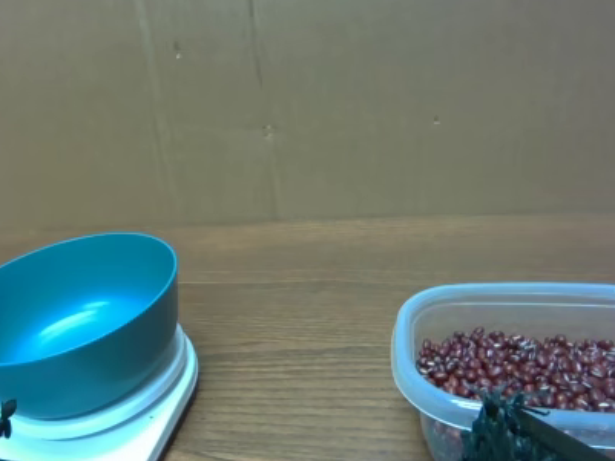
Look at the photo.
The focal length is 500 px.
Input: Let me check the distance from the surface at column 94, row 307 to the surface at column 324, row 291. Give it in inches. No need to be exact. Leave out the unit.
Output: 9
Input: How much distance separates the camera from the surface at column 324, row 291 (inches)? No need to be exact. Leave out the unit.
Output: 19
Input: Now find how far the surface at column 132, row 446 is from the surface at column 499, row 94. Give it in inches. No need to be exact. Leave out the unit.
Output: 20
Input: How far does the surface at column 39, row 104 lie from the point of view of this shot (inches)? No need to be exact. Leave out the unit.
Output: 25
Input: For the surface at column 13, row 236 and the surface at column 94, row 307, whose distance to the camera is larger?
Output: surface at column 13, row 236
